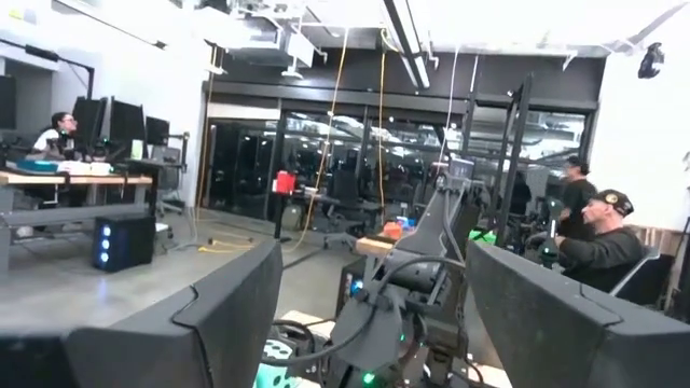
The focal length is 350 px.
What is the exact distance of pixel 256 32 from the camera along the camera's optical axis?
4.494 meters

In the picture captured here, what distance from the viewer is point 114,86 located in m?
4.459

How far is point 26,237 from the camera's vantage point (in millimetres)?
3164

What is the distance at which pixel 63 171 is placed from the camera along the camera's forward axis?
2953mm

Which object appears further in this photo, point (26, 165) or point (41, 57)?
point (41, 57)

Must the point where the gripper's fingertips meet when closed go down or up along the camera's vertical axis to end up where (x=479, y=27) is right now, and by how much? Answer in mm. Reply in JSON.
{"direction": "up", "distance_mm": 1895}

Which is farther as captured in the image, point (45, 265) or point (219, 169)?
point (219, 169)

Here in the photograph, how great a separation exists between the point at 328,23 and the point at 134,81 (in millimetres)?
2727

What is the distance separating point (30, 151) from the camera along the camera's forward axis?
3221 millimetres

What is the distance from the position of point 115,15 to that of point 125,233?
2.568 m

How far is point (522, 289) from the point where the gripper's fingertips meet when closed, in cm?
4.3

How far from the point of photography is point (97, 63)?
4.264m

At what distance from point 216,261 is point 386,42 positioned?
339.9 centimetres

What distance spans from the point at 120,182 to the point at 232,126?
2.597 metres

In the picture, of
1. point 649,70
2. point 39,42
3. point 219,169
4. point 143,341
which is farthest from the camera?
point 219,169

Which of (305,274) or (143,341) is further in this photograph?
(305,274)

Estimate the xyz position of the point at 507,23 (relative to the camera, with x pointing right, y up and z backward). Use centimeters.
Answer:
(168.8, 183.8, -364.7)

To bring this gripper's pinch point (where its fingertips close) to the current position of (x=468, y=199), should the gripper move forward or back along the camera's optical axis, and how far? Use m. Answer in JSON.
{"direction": "forward", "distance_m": 0.414}

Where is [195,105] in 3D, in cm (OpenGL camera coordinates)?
(-240.9, 146.9, -552.6)

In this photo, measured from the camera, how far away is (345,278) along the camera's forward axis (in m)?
2.699

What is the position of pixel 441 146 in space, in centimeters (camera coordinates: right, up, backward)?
(126.6, 69.1, -468.9)

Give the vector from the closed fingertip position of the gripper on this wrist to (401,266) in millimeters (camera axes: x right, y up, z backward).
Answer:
(51, -58, -281)

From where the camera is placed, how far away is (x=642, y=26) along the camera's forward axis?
336.8 centimetres

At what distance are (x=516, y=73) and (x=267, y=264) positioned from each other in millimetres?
4985

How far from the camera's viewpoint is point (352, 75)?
5023mm

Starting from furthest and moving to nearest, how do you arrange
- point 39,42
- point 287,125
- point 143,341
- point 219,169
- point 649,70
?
point 219,169 → point 287,125 → point 39,42 → point 649,70 → point 143,341

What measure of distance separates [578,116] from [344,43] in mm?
3161
